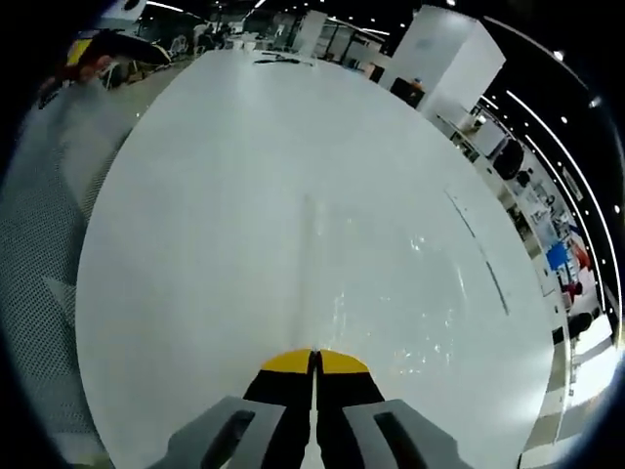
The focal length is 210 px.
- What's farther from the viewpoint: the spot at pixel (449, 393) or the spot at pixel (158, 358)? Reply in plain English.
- The spot at pixel (449, 393) is further.
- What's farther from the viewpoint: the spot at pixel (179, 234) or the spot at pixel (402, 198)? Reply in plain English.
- The spot at pixel (402, 198) is further.
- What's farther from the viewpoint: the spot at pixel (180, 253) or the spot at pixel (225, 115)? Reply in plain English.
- The spot at pixel (225, 115) is further.
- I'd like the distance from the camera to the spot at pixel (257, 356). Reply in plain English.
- I'd estimate 12.3 centimeters.
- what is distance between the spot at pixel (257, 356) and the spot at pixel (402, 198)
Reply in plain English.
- My estimate is 26.7 centimeters.
